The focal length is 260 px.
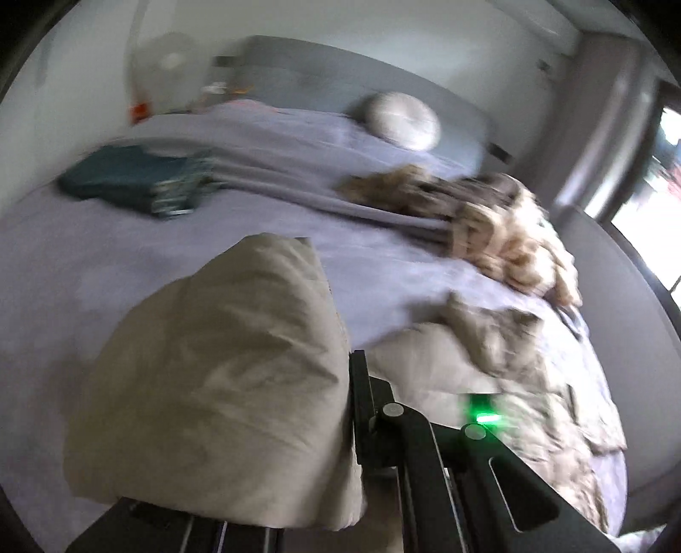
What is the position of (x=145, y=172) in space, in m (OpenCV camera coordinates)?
(-0.397, -0.241, 0.395)

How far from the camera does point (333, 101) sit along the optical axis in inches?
46.75

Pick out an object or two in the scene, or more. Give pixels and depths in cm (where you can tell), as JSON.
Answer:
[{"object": "fan", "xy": [166, 68]}, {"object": "lavender sheet", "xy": [107, 264]}, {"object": "folded dark teal garment", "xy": [128, 179], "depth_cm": 36.4}, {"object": "tan furry garment", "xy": [490, 221], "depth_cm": 52.6}, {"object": "coat", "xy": [490, 362], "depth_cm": 35.6}, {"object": "round pillow", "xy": [402, 121], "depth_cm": 108.8}]

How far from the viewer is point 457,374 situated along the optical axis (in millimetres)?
332

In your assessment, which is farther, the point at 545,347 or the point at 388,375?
the point at 545,347

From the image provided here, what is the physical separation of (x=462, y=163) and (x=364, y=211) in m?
1.248

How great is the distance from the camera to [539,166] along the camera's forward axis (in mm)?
1276

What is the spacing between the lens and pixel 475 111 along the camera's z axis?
121.2 cm

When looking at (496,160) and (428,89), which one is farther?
(496,160)

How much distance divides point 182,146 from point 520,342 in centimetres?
90.0

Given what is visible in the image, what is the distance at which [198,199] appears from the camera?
441mm

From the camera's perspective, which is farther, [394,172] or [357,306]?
[394,172]

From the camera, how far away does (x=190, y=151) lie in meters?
0.542

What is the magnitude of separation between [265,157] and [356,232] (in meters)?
0.339

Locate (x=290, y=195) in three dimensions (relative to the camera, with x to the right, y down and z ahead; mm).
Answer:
(-108, -207, 550)

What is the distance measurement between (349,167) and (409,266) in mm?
426

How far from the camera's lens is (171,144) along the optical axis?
526 millimetres

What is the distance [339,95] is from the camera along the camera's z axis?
46.03 inches
